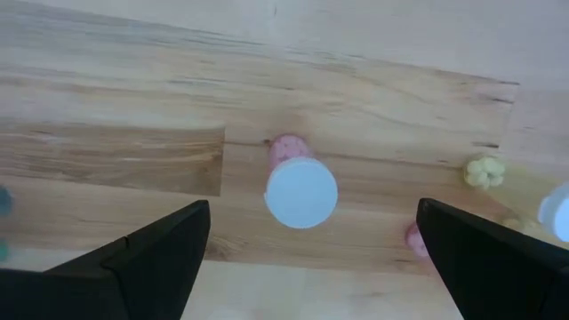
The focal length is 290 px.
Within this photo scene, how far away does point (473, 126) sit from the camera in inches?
6.59

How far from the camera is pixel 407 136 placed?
0.166 m

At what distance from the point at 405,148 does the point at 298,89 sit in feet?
0.236

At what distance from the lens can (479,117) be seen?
0.166 meters

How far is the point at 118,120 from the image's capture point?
0.493ft

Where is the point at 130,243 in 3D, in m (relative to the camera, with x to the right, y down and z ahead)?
(-0.039, 0.020, 0.070)

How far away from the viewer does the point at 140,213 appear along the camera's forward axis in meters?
0.166

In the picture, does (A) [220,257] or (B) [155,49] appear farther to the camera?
(A) [220,257]

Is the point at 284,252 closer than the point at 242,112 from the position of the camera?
No

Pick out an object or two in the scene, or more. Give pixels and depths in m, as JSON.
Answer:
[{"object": "pink bottle", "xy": [300, 185], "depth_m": 0.102}]

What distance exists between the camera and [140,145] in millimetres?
155

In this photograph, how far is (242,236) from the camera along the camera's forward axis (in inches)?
6.89

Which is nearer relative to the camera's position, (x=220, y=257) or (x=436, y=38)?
(x=436, y=38)

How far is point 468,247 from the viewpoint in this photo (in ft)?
0.262

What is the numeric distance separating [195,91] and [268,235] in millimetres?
93

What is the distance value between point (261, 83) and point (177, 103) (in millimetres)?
45

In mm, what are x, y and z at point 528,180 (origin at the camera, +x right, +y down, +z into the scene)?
(153, 11, 181)

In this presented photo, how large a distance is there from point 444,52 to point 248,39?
105mm
